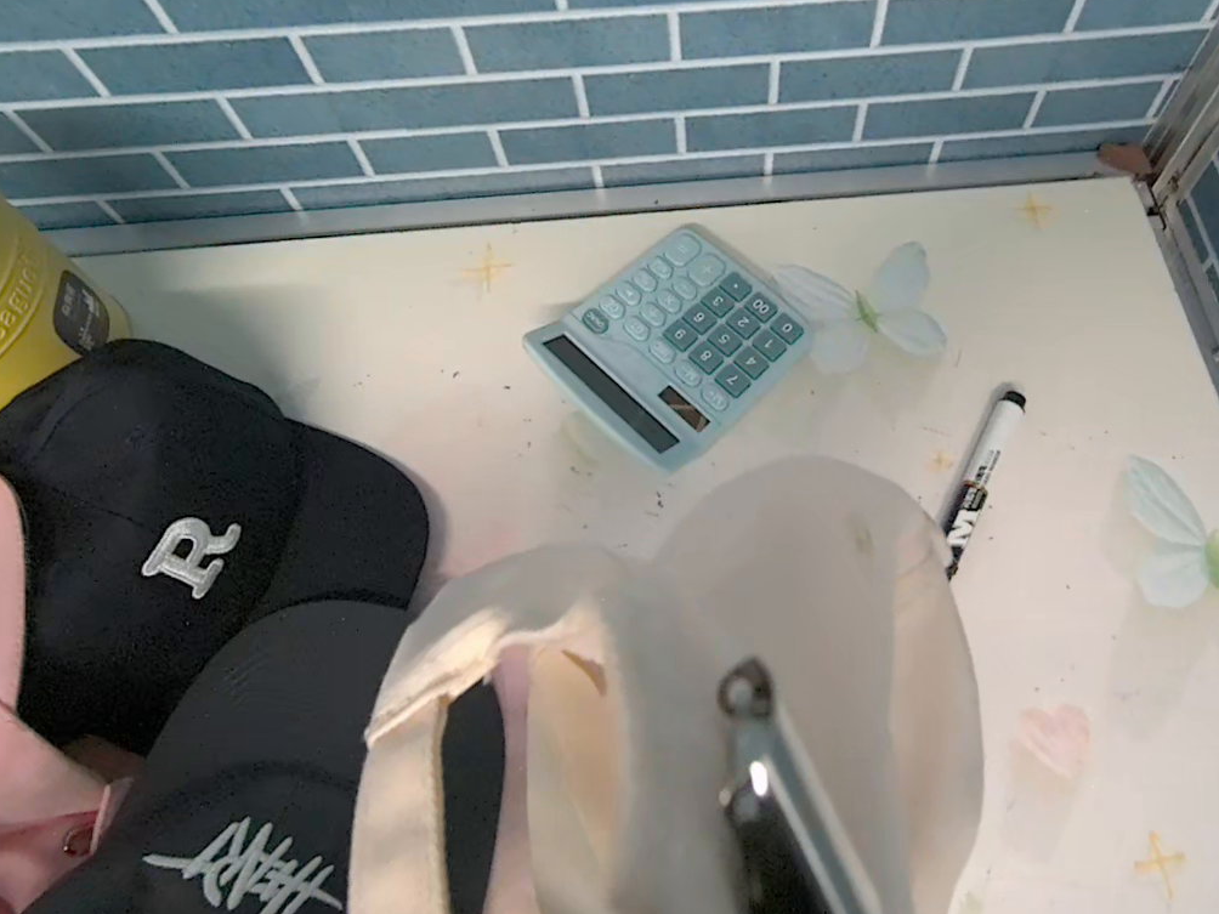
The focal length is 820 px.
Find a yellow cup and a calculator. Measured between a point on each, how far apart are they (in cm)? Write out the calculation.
Yellow cup: pixel (15, 312), depth ≈ 39.7 cm
Calculator: pixel (679, 342), depth ≈ 51.1 cm
Difference across the image ≈ 31.7 cm
Depth difference = 51.1 − 39.7 = 11.4 cm
Straight-line distance = √(difference across the image² + depth difference²) = √(31.7² + 11.4²) = 33.7 cm
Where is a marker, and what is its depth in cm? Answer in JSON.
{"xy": [986, 454], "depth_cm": 49.1}
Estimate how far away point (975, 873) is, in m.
0.405
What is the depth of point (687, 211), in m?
0.585
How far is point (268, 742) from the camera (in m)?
0.376
